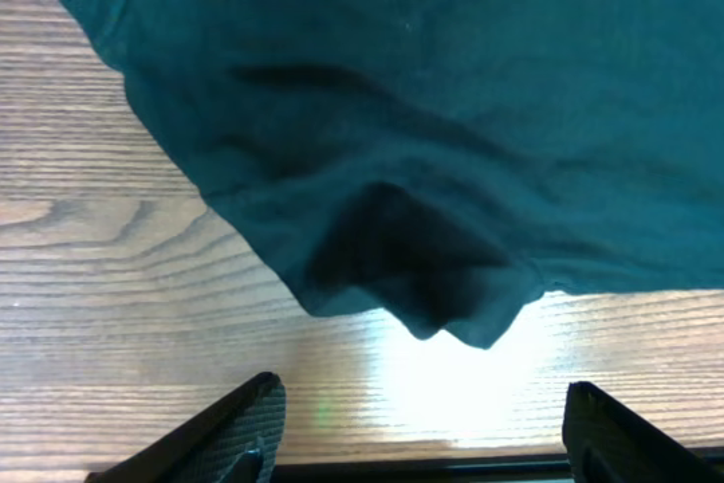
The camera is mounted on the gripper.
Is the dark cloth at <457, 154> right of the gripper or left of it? right
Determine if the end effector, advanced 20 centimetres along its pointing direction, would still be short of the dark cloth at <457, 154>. no
